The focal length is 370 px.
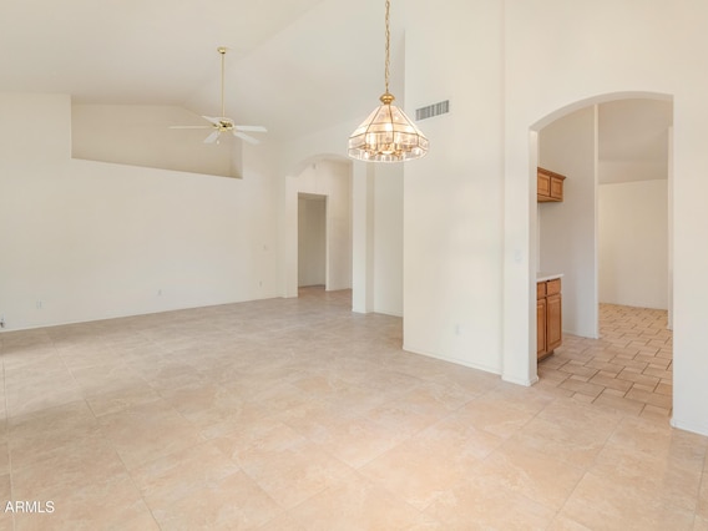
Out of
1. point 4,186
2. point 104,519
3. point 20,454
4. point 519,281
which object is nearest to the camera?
point 104,519

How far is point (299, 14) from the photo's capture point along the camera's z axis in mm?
4731

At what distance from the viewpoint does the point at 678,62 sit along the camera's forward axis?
2.57 meters

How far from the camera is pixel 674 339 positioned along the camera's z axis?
2659mm

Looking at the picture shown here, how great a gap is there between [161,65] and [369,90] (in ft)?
10.5

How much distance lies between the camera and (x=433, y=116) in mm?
4173

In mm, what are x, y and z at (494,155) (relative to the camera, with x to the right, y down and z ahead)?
(1419, -1114, 3689)

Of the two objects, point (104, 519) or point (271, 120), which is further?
point (271, 120)

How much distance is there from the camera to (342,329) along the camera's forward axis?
19.2 ft

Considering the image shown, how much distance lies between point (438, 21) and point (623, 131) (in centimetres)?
393

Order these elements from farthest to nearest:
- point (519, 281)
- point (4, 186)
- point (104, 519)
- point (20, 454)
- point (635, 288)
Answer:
point (635, 288) → point (4, 186) → point (519, 281) → point (20, 454) → point (104, 519)

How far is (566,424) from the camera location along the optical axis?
2.72m

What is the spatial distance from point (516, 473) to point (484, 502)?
14.4 inches

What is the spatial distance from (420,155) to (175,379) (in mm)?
3213

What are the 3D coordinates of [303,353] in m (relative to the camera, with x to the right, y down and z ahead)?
(-0.62, 1.09, 4.63)

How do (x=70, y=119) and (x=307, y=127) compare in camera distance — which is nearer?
(x=70, y=119)

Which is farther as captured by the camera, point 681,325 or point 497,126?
point 497,126

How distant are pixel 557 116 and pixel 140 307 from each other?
7.38 metres

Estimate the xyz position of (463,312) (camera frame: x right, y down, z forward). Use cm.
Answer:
(121, 51, 404)

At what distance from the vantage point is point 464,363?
4.05m

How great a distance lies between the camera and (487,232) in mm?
3780

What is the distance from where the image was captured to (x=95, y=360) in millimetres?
4414

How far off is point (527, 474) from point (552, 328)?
2.52m
